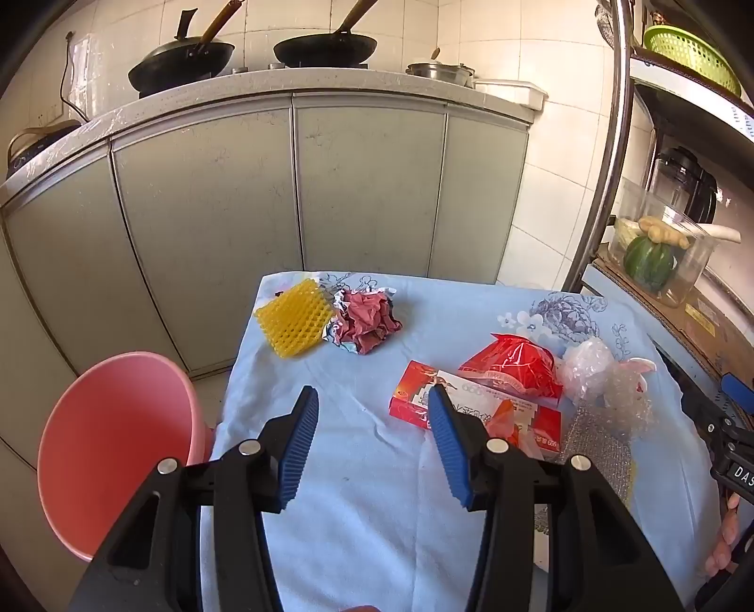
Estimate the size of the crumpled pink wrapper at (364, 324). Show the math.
Physical span ~ 6.2 cm
Edge pixels: (357, 353), (373, 288)
Span in the image = sqrt((373 - 357)**2 + (353 - 288)**2) = 67 px
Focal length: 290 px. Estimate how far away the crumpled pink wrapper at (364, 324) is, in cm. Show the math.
Distance = focal length * physical span / span in the image = 290 * 6.2 / 67 = 26.8 cm
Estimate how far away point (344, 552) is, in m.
0.135
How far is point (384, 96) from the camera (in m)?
0.514
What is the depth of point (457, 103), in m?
0.590
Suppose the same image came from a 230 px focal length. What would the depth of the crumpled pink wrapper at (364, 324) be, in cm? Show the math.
Distance = focal length * physical span / span in the image = 230 * 6.2 / 67 = 21.3 cm
